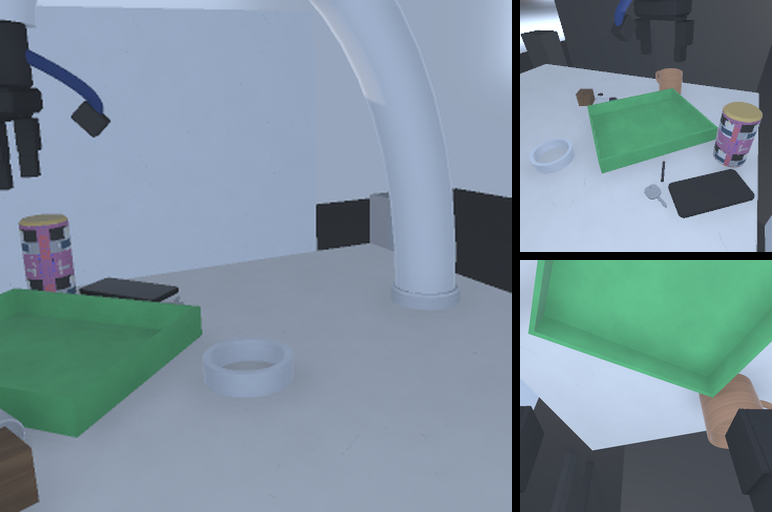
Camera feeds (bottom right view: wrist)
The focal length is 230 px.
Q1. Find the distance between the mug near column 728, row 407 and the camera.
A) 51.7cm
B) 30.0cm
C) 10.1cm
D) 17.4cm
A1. B)

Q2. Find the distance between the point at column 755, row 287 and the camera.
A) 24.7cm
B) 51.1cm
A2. A)

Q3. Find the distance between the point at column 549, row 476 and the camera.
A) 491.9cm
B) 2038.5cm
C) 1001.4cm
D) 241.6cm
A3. D)

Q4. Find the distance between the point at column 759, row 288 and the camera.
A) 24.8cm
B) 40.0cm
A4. A)

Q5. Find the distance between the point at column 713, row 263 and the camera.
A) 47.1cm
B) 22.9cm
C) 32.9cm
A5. B)

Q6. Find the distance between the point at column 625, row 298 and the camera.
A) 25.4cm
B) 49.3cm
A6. A)

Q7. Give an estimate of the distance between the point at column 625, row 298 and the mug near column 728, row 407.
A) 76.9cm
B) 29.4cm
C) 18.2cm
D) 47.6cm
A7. C)

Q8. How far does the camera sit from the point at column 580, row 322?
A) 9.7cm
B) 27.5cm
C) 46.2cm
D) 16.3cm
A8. B)

